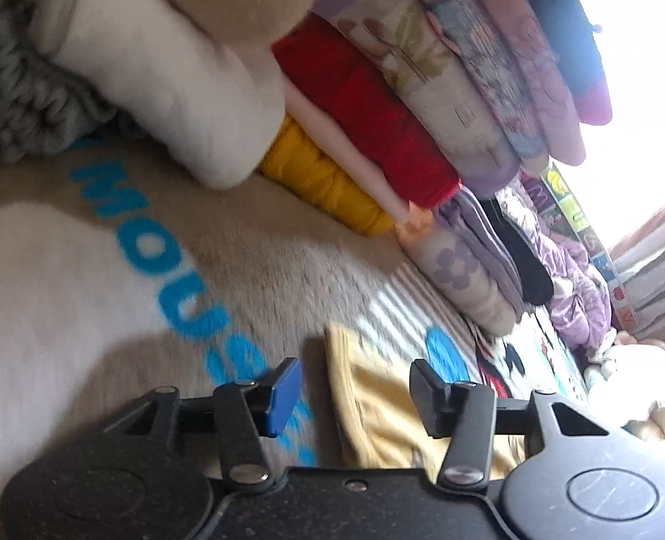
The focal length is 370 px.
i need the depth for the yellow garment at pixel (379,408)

0.196m

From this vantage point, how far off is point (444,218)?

0.356m

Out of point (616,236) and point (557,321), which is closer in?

point (557,321)

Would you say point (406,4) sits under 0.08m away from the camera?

no

